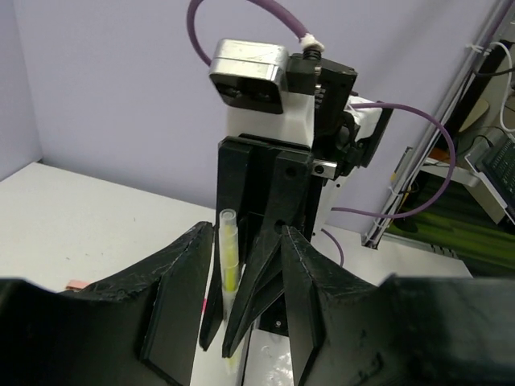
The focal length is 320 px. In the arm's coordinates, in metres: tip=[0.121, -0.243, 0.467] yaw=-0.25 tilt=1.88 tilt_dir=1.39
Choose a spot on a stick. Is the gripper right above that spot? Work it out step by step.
Stick: pixel (227, 257)
Going straight down, the gripper lands at: (234, 273)
Gap right in the image ~ -0.006 m
Gap up in the image ~ 0.002 m
Image right, in the arm's axes = (cos(yaw), sin(yaw)) = (cos(-0.25), sin(-0.25)) = (0.969, -0.247)
Image up, in the arm's axes = (-sin(yaw), cos(yaw)) = (0.247, 0.969)
Move = gap right * image right + gap up * image up = -0.006 * (0.969, -0.247) + 0.002 * (0.247, 0.969) = (-0.005, 0.003) m
New position = tip + move = (0.121, -0.243) + (-0.005, 0.003) = (0.116, -0.240) m
Length of the move = sqrt((-0.005)**2 + 0.003**2) = 0.006 m
Lined up (within 0.02 m)? 0.006 < 0.02, so yes
